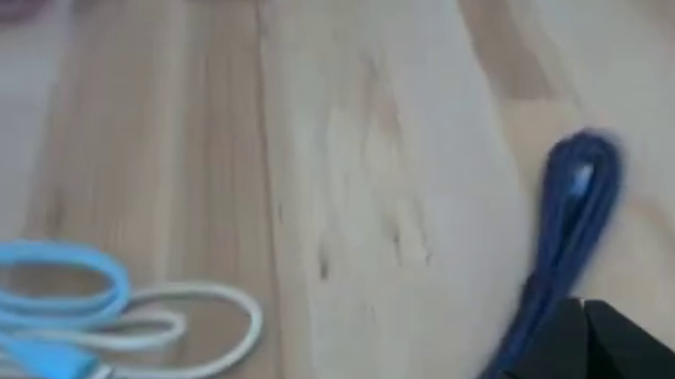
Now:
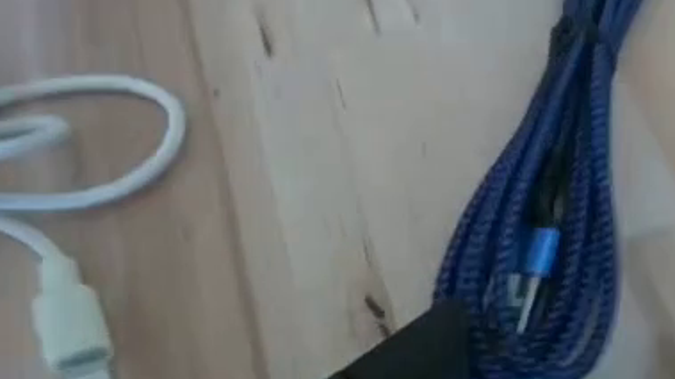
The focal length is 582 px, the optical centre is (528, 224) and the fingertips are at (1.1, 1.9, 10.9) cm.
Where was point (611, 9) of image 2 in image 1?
[563, 270]
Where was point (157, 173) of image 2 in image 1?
[239, 359]
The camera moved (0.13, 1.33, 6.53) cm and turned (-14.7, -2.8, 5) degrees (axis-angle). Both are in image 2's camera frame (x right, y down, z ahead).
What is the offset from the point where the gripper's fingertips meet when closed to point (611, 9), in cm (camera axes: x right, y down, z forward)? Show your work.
Match in image 1: (563, 270)
Lens distortion: small
Without the rotation = (563, 270) rotated by (14.7, 2.8, -5) degrees = (590, 115)
Parallax in y = 115 − 9 = 106 px
Pixels from centre = 115 − 224 = -109 px
Depth = (focal length × move down − pixels from centre × move ahead) / parallax = (582 × 1.33 − (-109) × 6.53) / 106 = (774.06 − (-711.77)) / 106 = 1485.83 / 106 = 14.0 cm
Right of the camera = (x − centre x) × depth / focal length = (611 − 528) × 14.0 / 582 = 2.0 cm
Down from the camera = (y − centre y) × depth / focal length = (9 − 224) × 14.0 / 582 = -5.2 cm
Offset = (right, down, depth) − fingertips = (2.0, -5.2, 14.0) − (1.1, 1.9, 10.9) = (0.9, -7.1, 3.1) cm
Would the fingertips close on that exact spot? no
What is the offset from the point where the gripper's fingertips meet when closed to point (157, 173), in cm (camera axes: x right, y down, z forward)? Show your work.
Match in image 1: (239, 359)
Lens distortion: small
Without the rotation = (239, 359) rotated by (14.7, 2.8, -5) degrees = (287, 228)
Parallax in x = 287 − 157 = 130 px
Pixels from centre = 287 − 528 = -241 px
Depth = (focal length × move right − pixels from centre × move ahead) / parallax = (582 × 0.13 − (-241) × 6.53) / 130 = (75.66 − (-1573.73)) / 130 = 1649.39 / 130 = 12.7 cm
Right of the camera = (x − centre x) × depth / focal length = (157 − 528) × 12.7 / 582 = -8.1 cm
Down from the camera = (y − centre y) × depth / focal length = (173 − 224) × 12.7 / 582 = -1.1 cm
Offset = (right, down, depth) − fingertips = (-8.1, -1.1, 12.7) − (1.1, 1.9, 10.9) = (-9.2, -3.0, 1.8) cm
Would the fingertips close on that exact spot? no
